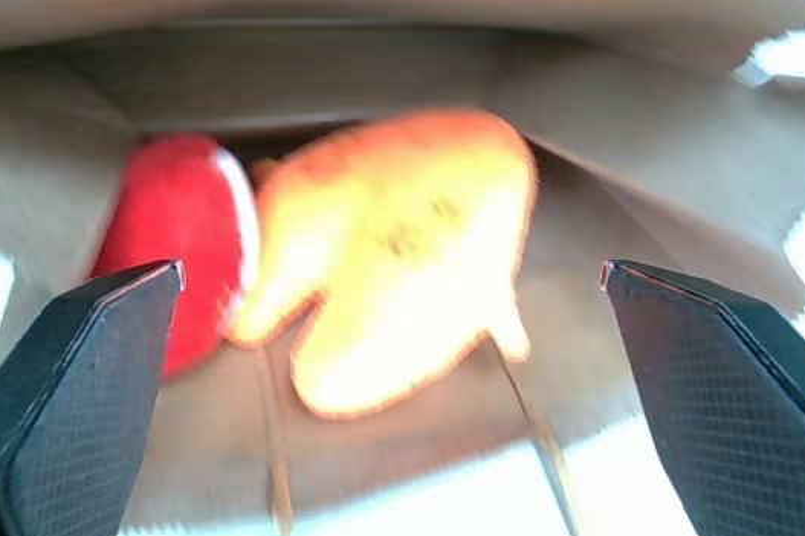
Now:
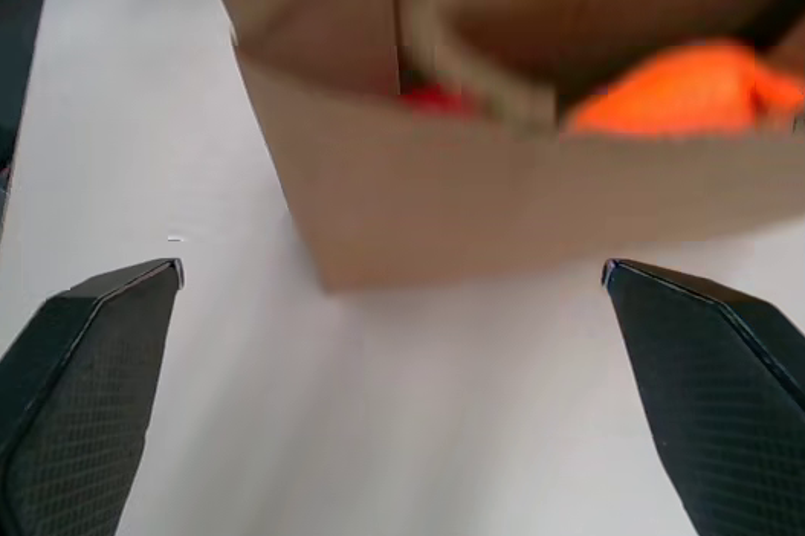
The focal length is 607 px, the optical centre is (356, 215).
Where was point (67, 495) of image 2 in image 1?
on the gripper
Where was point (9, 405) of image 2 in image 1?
on the gripper
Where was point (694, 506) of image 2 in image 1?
on the gripper
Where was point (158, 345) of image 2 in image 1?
on the gripper
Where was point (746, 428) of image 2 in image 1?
on the gripper
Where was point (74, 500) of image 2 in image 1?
on the gripper
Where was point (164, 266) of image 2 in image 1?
on the gripper
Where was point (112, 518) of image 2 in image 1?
on the gripper
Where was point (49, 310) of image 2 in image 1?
on the gripper
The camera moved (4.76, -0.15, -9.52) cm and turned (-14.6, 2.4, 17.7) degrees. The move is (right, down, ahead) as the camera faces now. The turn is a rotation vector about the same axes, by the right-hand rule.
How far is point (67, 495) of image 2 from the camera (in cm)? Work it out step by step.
In image 1: it moves with the camera, so can't triangulate
Estimated depth: about 6.2 cm
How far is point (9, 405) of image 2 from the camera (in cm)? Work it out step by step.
In image 1: it moves with the camera, so can't triangulate
Estimated depth: about 5.7 cm
